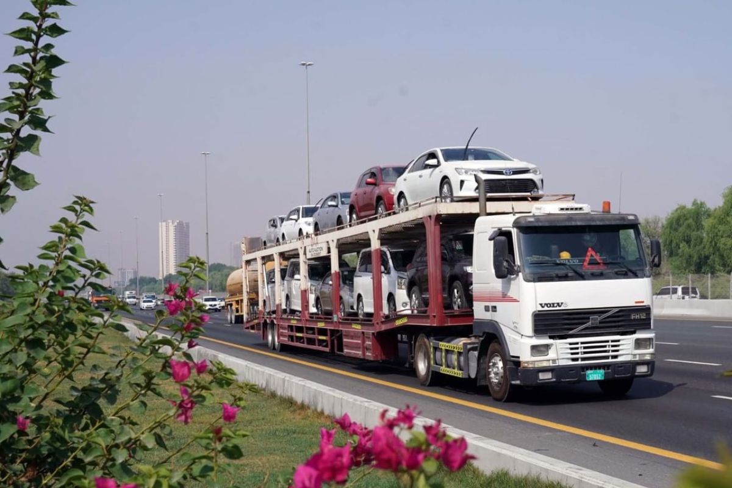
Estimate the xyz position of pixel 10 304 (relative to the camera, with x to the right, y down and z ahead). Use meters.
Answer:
(-1.48, 0.25, 3.93)

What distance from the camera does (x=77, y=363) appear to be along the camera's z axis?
13.7 ft

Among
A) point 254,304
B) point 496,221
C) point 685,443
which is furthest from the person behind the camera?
point 254,304

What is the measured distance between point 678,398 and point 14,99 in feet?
41.2

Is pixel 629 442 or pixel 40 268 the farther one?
pixel 629 442

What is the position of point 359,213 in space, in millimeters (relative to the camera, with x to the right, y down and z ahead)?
(-151, -713, 22328)

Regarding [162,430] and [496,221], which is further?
[496,221]

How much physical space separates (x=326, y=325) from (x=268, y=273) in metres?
7.33

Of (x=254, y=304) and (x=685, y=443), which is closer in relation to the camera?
(x=685, y=443)

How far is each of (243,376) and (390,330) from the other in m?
3.54

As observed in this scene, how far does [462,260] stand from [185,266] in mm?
11844

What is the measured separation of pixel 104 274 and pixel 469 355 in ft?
37.0

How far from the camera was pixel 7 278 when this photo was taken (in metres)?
3.99

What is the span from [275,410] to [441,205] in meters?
4.55

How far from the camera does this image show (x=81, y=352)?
432 centimetres

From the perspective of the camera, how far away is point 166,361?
4016mm

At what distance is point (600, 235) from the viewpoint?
1417 cm

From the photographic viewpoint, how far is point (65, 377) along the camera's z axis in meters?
4.26

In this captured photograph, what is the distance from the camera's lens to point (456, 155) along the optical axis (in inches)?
693

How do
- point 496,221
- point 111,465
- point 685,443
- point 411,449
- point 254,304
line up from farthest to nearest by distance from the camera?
1. point 254,304
2. point 496,221
3. point 685,443
4. point 111,465
5. point 411,449

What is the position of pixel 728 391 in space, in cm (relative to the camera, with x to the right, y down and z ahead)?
(577, 235, 1505)

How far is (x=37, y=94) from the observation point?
3.93m

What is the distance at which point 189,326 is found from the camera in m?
4.15
